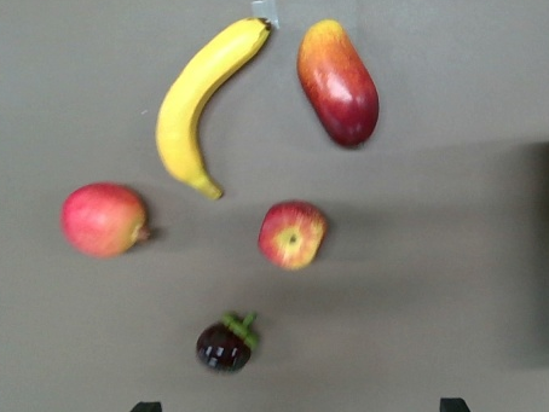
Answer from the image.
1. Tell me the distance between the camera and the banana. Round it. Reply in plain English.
The banana appears at a camera distance of 45 cm.
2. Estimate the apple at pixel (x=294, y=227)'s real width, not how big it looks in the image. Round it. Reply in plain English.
To grasp the apple at pixel (x=294, y=227), the gripper must open about 6 cm.
